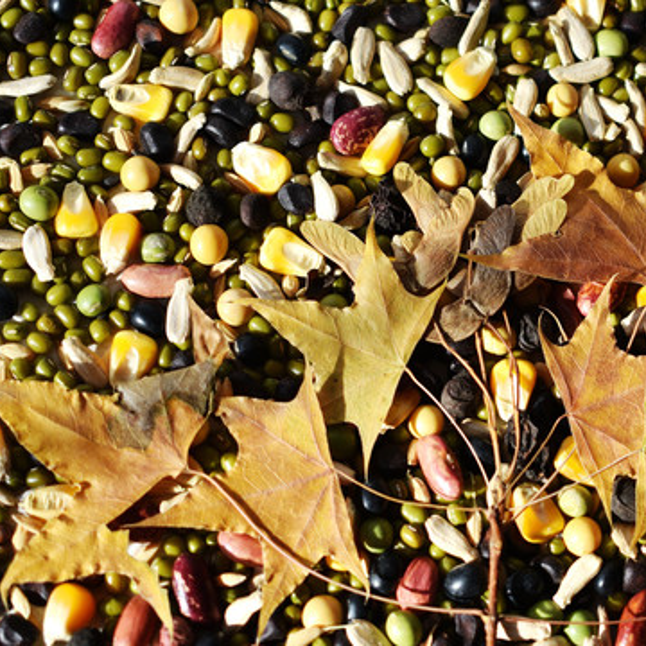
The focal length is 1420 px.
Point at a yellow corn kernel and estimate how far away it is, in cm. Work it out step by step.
Location: (289, 253)
Opposite edges: (262, 244), (322, 266)
Size in pixels = √((322 − 262)² + (266 − 244)²) = 64 px
Real size ≈ 1.2 cm
Depth = focal length × real size / size in pixels = 1420 × 1.2 / 64 = 26.6 cm
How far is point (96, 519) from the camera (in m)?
0.242
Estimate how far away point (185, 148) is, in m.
0.274
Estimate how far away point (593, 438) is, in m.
0.246
